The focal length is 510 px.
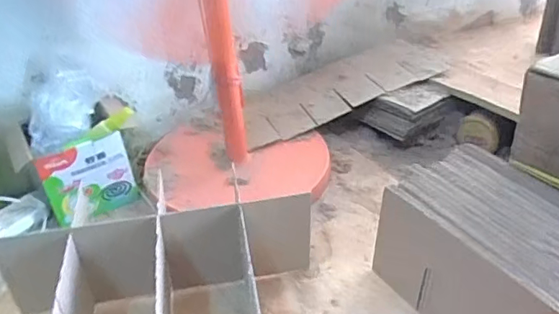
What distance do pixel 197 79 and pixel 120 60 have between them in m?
0.147

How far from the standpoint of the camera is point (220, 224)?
2.077 ft

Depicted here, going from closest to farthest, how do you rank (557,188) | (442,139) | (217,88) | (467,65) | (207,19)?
1. (557,188)
2. (207,19)
3. (217,88)
4. (442,139)
5. (467,65)

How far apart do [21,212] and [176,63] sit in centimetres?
38.4

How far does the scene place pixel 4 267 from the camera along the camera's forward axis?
601 millimetres

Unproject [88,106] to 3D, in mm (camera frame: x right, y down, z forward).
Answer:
(-309, -81, 819)

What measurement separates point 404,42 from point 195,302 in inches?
28.40

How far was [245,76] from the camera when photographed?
3.431 feet

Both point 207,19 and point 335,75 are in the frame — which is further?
point 335,75

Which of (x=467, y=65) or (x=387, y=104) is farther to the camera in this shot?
(x=467, y=65)

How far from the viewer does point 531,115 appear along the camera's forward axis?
586 mm

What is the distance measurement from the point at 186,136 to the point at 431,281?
557mm

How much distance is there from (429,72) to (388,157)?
0.681 ft

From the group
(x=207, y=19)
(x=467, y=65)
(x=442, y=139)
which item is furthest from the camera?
(x=467, y=65)

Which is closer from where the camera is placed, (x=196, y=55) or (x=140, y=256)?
(x=140, y=256)

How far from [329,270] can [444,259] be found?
7.08 inches

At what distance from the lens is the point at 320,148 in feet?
2.978

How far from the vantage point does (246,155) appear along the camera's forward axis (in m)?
0.873

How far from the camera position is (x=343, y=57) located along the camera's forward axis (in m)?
1.097

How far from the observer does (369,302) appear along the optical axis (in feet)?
2.124

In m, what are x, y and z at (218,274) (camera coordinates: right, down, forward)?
(-0.082, 0.158, 0.679)

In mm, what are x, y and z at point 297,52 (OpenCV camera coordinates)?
(39, -225, 1087)

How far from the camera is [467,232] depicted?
1.793ft
